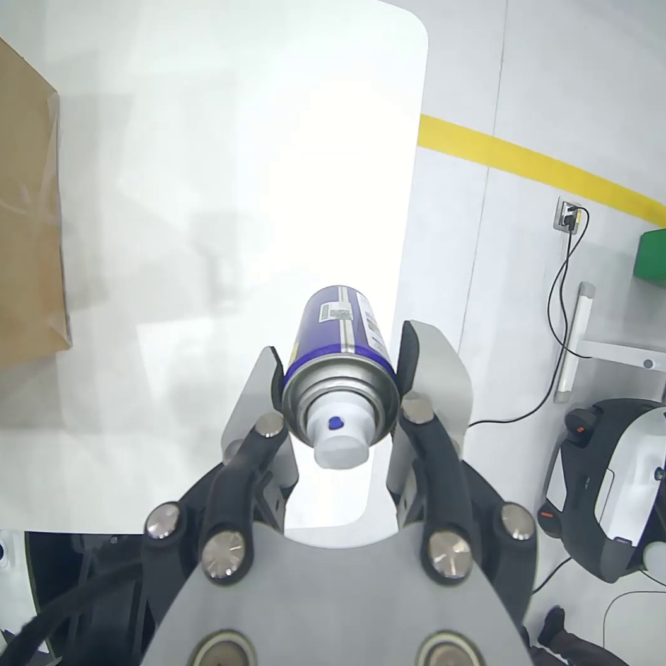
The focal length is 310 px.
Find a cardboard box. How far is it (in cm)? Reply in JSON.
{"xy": [11, 311], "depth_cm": 22.1}
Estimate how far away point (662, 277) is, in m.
1.222
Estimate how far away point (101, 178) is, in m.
0.273
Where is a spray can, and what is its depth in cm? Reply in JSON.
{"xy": [339, 391], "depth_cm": 9.9}
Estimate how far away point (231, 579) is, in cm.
5.5
